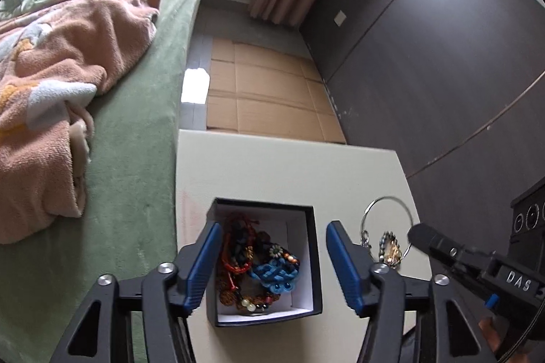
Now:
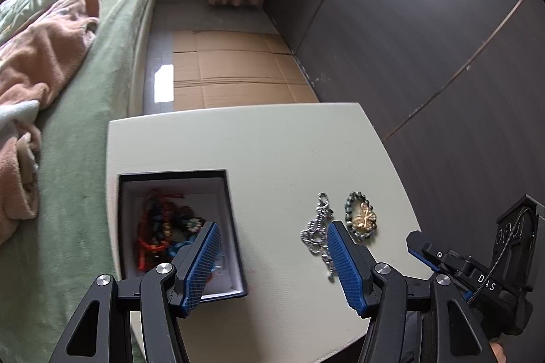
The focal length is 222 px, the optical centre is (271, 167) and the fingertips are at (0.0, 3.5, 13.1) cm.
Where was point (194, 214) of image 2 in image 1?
[270, 240]
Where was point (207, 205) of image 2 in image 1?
[280, 232]
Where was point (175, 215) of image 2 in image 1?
[257, 240]
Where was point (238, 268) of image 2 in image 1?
[311, 291]
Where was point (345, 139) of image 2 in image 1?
[383, 185]
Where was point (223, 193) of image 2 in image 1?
[304, 225]
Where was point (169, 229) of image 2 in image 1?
[252, 253]
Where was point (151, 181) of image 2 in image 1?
[242, 207]
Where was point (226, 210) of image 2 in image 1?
[306, 240]
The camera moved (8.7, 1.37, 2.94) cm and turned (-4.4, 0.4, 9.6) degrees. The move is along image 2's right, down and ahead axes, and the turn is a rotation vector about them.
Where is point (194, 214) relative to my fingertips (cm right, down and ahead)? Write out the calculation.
Same point in image 1: (270, 240)
Lens distortion: small
Corrected for the turn = (270, 240) rotated by (4.4, -0.4, -9.6) degrees = (279, 221)
Disparity in x = 279 - 194 = 85 px
Pixels from centre = 279 - 271 = 8 px
Depth = (focal length × move right - pixels from centre × move ahead) / disparity = (222 × 8.7 - 8 × 2.94) / 85 = (1931.4 - 23.52) / 85 = 1907.88 / 85 = 22.4 cm
Right of the camera ≈ -8.4 cm
Down from the camera ≈ 5.1 cm
Offset = (right, down, depth) - fingertips = (-8.4, 5.1, 22.4) - (0.0, 3.5, 13.1) = (-8.4, 1.6, 9.3) cm
Is that point where the fingertips would close? no
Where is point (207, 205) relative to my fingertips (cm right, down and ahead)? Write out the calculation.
Same point in image 1: (280, 232)
Lens distortion: small
Corrected for the turn = (280, 232) rotated by (4.4, -0.4, -9.6) degrees = (287, 212)
Disparity in x = 287 - 207 = 80 px
Pixels from centre = 287 - 271 = 16 px
Depth = (focal length × move right - pixels from centre × move ahead) / disparity = (222 × 8.7 - 16 × 2.94) / 80 = (1931.4 - 47.04) / 80 = 1884.36 / 80 = 23.6 cm
Right of the camera ≈ -7.1 cm
Down from the camera ≈ 4.2 cm
Offset = (right, down, depth) - fingertips = (-7.1, 4.2, 23.6) - (0.0, 3.5, 13.1) = (-7.1, 0.7, 10.5) cm
Is that point where the fingertips would close? no
